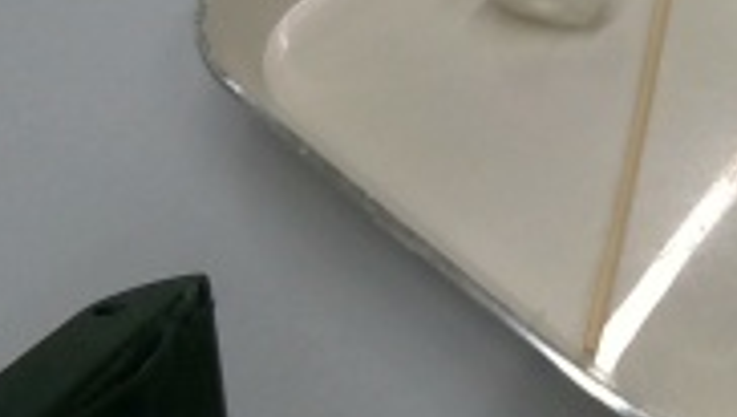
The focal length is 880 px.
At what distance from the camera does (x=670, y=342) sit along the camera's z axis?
0.15 metres

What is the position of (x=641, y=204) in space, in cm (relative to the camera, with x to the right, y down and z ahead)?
(5.2, -0.1, 16.2)

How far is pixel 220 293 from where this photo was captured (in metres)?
0.17

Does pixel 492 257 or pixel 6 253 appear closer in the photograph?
pixel 492 257

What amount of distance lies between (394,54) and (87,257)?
0.07 metres

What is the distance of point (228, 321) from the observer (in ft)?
0.55

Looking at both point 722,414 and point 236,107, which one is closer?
point 722,414

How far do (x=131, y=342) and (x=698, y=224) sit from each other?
11.3 centimetres

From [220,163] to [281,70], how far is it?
2.4 centimetres

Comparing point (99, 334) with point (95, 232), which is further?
point (95, 232)

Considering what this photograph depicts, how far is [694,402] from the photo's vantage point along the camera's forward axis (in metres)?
0.14

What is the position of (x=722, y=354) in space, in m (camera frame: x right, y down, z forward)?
(0.062, 0.025, 0.144)

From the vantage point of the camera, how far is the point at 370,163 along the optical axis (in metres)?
0.18

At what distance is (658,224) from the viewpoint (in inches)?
6.27

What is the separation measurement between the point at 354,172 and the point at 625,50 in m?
0.06

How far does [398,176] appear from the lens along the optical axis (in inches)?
6.90

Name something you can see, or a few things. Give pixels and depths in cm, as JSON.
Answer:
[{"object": "thin wooden skewer", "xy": [645, 91], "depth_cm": 17.5}]

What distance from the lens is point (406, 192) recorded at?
173mm
